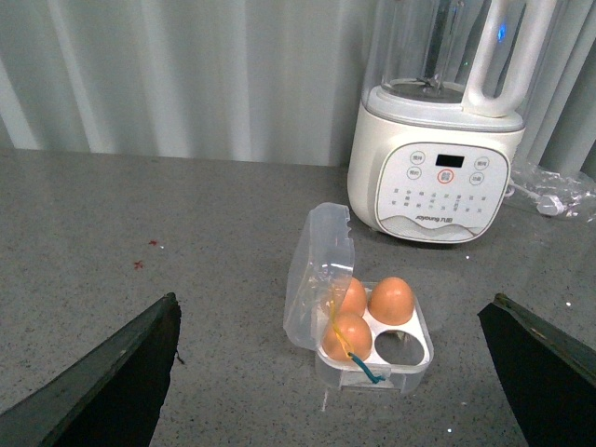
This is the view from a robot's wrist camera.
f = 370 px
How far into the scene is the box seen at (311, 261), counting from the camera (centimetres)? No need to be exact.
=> 24
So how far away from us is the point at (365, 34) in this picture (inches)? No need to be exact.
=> 24
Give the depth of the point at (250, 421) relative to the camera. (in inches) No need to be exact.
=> 11
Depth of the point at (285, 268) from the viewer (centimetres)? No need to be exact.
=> 45
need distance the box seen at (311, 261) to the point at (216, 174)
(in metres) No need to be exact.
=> 0.50
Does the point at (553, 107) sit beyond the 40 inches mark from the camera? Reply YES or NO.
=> NO
